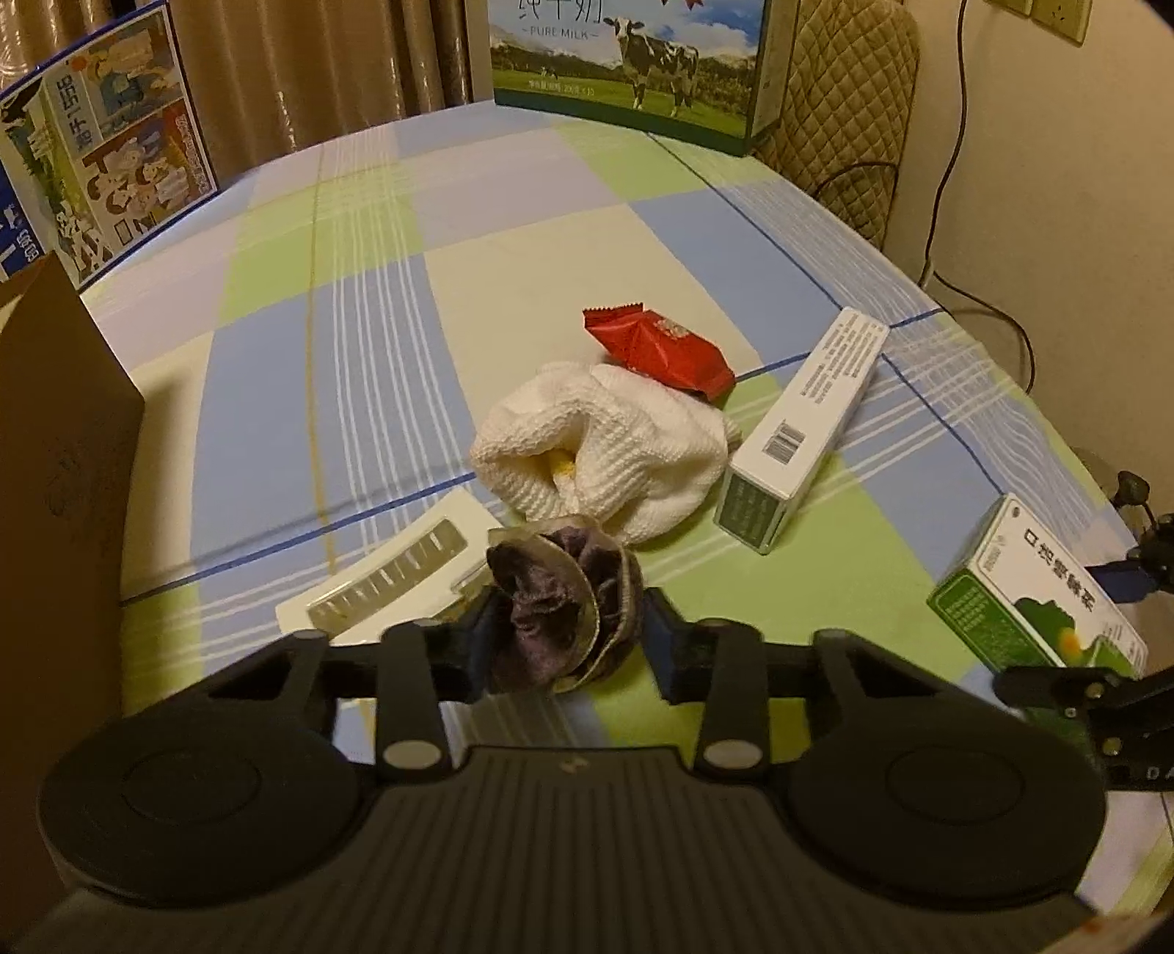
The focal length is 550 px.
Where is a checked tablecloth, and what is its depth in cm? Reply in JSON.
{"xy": [352, 368], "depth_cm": 25.9}
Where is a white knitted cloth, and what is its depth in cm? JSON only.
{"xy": [610, 456], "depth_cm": 17.3}
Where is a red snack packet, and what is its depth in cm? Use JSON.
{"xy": [659, 353], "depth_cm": 22.6}
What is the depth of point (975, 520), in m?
0.204
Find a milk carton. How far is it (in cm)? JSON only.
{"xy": [632, 64], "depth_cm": 37.8}
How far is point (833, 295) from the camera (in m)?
0.294
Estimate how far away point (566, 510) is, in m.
0.195
